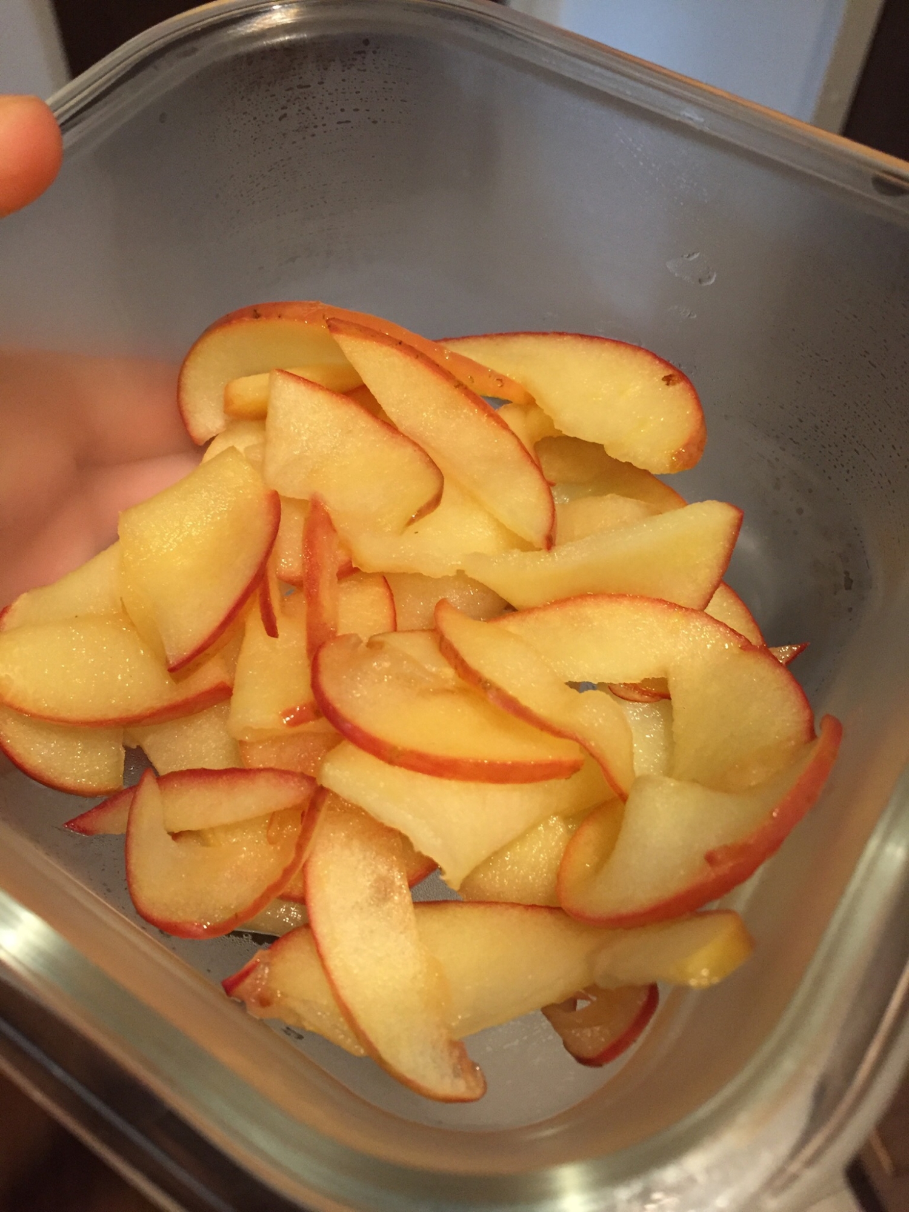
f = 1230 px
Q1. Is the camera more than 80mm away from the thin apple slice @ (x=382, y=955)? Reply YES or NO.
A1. YES

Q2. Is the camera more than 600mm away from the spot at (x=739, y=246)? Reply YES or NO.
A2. NO

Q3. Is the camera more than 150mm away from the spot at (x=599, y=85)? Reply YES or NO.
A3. YES

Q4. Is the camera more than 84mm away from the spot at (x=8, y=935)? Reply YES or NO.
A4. YES

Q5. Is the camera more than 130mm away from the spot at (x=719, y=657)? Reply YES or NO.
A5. YES

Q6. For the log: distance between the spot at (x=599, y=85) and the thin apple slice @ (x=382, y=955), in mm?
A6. 192

